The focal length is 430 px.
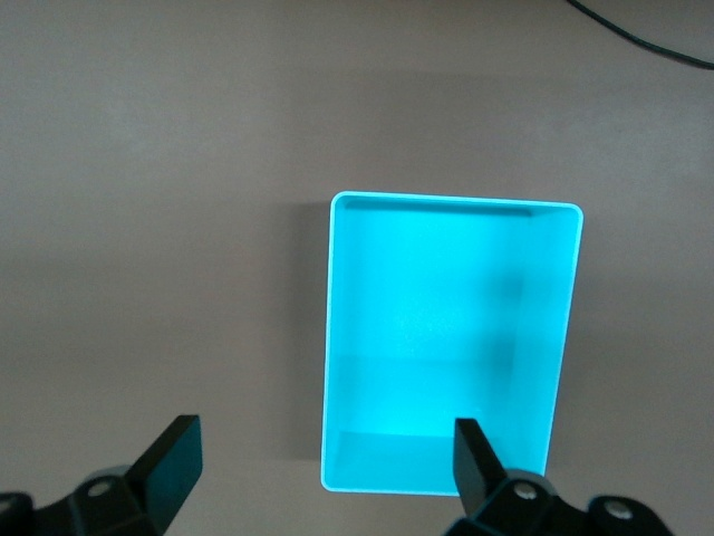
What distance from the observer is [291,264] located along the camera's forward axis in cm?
50.4

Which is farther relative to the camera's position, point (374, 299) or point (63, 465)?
point (63, 465)

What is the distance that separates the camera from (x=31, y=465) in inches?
21.63

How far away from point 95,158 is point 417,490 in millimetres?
509

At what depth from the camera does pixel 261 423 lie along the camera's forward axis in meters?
0.538

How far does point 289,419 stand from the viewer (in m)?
0.537

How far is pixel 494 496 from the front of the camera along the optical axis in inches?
4.15

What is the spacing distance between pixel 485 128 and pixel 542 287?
18.6 centimetres

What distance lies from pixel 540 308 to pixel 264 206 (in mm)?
328

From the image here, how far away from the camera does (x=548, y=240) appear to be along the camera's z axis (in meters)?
0.467

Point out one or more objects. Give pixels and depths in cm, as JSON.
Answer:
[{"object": "turquoise bin", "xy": [445, 334], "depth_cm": 52.2}]

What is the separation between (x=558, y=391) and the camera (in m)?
0.529

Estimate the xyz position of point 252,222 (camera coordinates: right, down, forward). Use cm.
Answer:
(-12.3, -5.4, 49.6)

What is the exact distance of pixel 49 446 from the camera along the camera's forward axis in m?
0.545

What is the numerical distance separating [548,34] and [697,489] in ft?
1.940

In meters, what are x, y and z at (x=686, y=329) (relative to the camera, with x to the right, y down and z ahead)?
(0.395, 0.073, 0.516)

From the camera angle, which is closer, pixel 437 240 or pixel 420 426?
pixel 437 240
